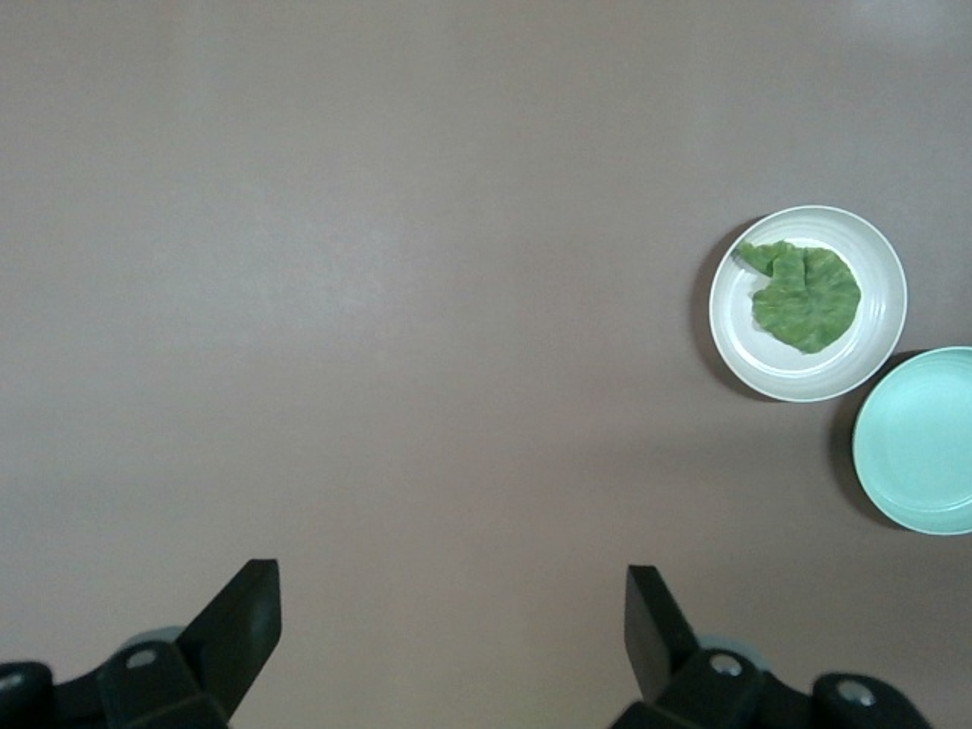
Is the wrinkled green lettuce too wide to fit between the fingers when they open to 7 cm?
Yes.

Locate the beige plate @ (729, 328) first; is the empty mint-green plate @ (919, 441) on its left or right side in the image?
Right.

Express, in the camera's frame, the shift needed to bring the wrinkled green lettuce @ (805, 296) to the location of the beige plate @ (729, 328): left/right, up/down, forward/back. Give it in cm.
7.5 cm left, 3.2 cm down, 0.9 cm forward.

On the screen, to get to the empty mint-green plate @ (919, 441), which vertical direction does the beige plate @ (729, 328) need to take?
Down.

